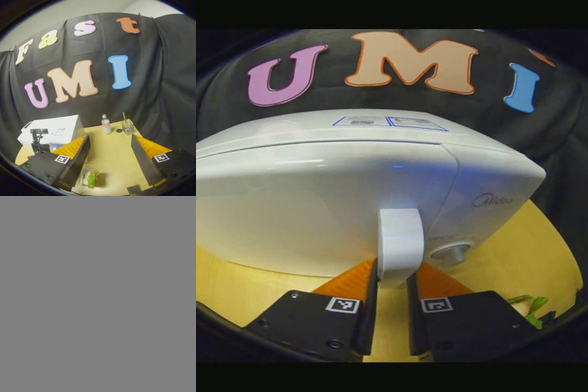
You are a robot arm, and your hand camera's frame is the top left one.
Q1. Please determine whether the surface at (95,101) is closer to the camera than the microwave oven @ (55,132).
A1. No.

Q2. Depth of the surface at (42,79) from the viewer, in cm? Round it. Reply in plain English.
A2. The z-distance from the camera to the surface at (42,79) is 63 centimetres.

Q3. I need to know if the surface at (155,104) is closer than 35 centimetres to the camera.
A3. No.

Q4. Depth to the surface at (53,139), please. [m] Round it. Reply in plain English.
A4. The range from the camera to the surface at (53,139) is 0.33 metres.

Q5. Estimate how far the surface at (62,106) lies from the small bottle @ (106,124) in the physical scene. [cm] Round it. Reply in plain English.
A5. The small bottle @ (106,124) and the surface at (62,106) are 41 centimetres apart.

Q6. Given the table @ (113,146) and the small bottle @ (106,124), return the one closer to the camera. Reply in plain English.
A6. In this photo, of the table @ (113,146) and the small bottle @ (106,124), the one closer to the camera is the table.

